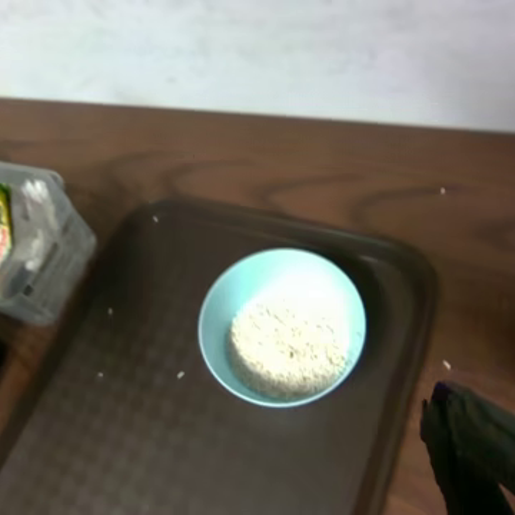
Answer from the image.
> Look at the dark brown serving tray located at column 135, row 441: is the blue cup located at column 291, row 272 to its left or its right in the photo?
Right.
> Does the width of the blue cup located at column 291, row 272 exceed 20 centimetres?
No.
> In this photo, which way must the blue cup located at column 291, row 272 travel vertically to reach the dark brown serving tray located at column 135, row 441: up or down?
Down.
